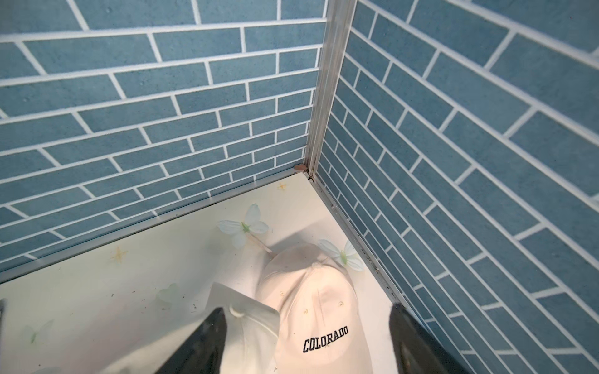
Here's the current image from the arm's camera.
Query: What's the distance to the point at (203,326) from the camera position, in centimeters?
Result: 7.7 centimeters
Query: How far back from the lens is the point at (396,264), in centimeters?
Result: 51.0 centimeters
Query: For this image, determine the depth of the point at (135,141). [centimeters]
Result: 37.0 centimeters
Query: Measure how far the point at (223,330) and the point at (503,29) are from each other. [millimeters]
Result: 378 millimeters
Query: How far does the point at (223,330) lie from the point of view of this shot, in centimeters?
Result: 8.4 centimeters
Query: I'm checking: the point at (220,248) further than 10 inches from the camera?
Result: yep
